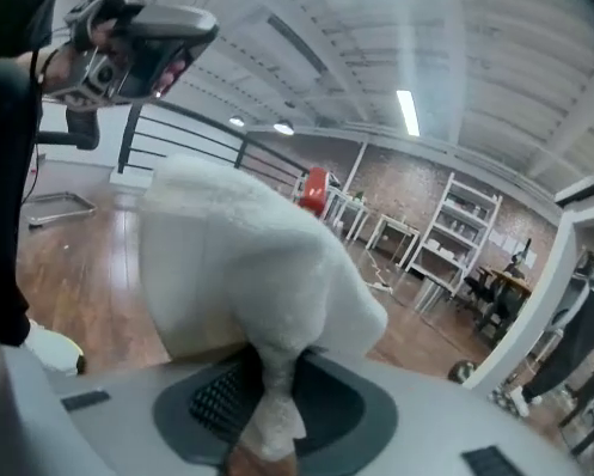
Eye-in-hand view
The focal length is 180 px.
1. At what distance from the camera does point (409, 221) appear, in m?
3.577
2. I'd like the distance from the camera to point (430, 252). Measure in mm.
3249
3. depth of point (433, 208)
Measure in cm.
329.8
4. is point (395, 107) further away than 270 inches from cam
nope
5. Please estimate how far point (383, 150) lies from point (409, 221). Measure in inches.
72.0
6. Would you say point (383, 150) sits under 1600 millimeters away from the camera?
nope
